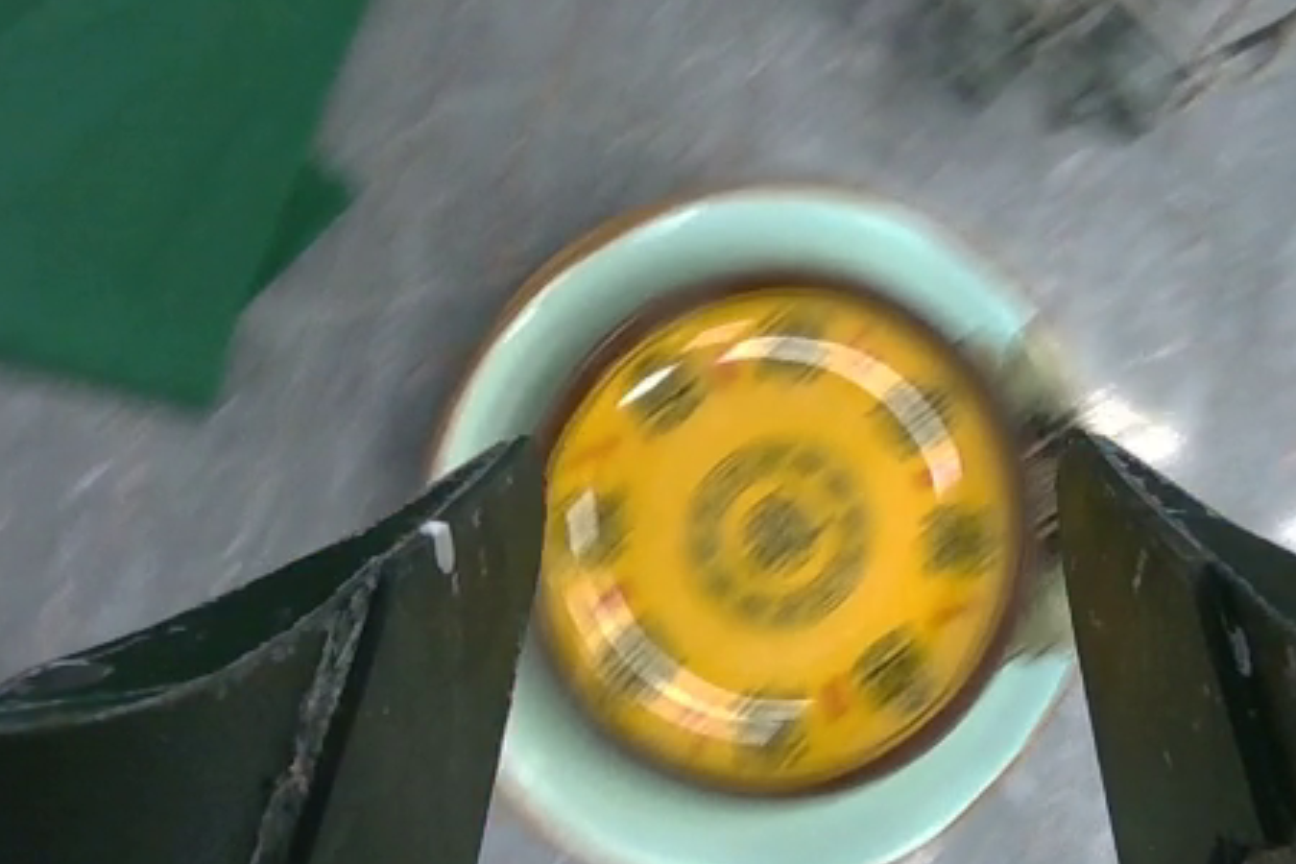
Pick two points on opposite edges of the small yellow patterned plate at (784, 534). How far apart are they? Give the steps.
Actual span ≈ 14.5 cm
Edge pixels: (775, 794), (793, 279)
Apparent span = √((793 − 775)² + (794 − 279)²) = 515 px
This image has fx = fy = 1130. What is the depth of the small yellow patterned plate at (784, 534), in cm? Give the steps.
Depth = focal length × actual span ÷ apparent span = 1130 × 14.5 ÷ 515 = 31.8 cm
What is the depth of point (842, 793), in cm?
31.9
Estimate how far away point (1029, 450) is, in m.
0.345
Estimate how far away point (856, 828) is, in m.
0.319
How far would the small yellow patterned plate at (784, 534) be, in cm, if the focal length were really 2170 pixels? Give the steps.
Depth = focal length × actual span ÷ apparent span = 2170 × 14.5 ÷ 515 = 61.1 cm
